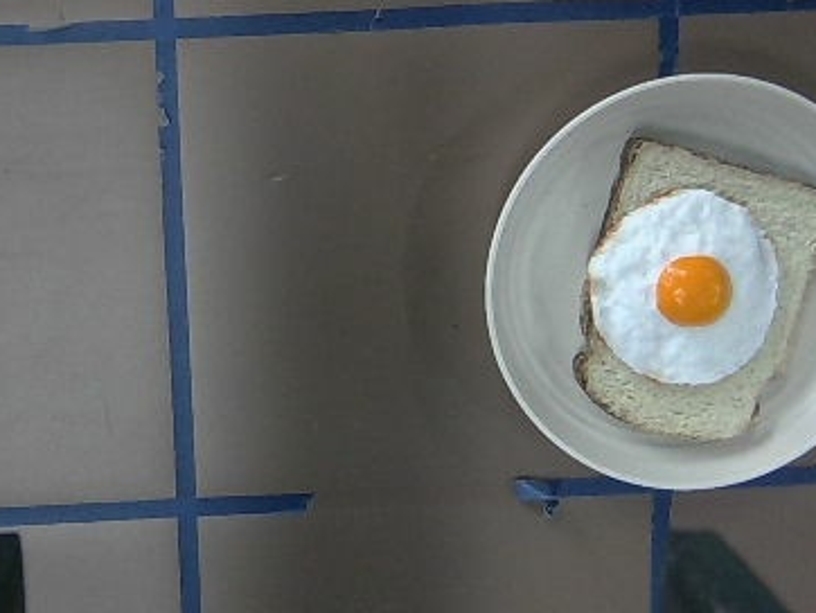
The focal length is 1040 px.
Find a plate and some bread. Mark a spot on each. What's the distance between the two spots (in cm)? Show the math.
Plate: pixel (749, 122), depth ≈ 49.4 cm
Bread: pixel (799, 215), depth ≈ 49.3 cm
Gap across the image ≈ 5.0 cm
Depth gap = 49.4 − 49.3 = 0.1 cm
Straight-line distance = √(gap across the image² + depth gap²) = √(5.0² + 0.1²) = 5.0 cm
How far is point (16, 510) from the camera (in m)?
0.527
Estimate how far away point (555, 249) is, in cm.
50.8
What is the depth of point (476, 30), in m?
0.499
